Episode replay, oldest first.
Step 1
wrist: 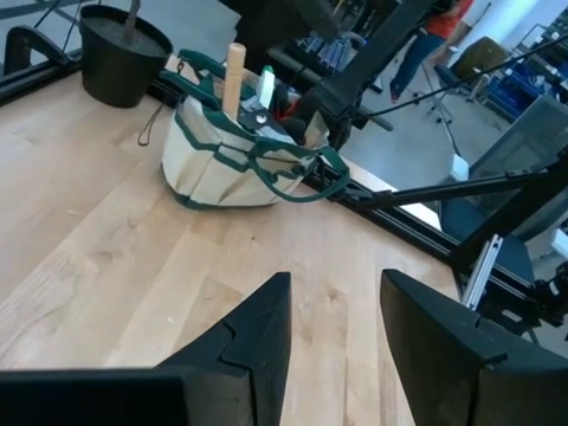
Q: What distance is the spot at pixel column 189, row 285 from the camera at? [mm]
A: 411
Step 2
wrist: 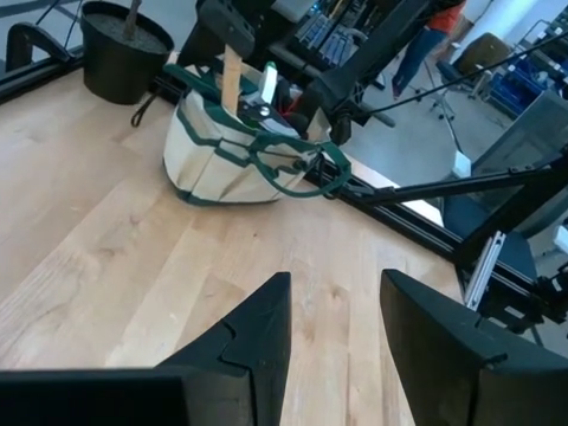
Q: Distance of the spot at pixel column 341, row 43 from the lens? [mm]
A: 966
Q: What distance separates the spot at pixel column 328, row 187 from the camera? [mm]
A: 489
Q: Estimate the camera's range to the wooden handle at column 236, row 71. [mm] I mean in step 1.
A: 374
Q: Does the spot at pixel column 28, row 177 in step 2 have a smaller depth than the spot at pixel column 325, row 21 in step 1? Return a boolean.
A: False
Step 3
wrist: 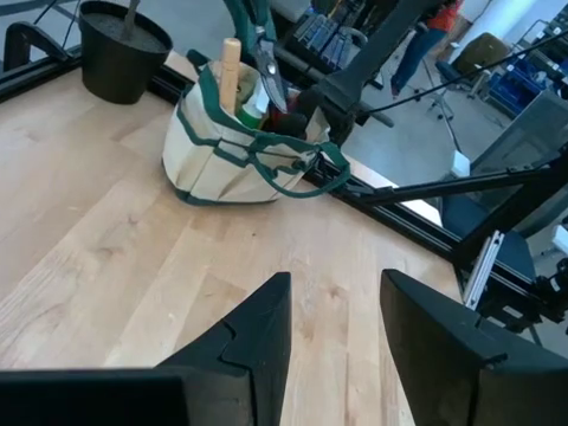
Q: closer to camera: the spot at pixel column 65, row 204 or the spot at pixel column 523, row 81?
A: spot at pixel column 65, row 204
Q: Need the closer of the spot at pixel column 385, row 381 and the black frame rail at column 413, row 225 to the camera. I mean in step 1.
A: spot at pixel column 385, row 381
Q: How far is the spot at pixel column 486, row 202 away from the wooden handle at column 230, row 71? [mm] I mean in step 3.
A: 1883
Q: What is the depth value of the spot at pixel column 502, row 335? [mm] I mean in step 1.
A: 66
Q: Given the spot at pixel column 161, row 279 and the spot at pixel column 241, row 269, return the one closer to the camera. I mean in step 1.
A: spot at pixel column 161, row 279
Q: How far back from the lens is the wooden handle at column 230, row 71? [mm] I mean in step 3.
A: 378
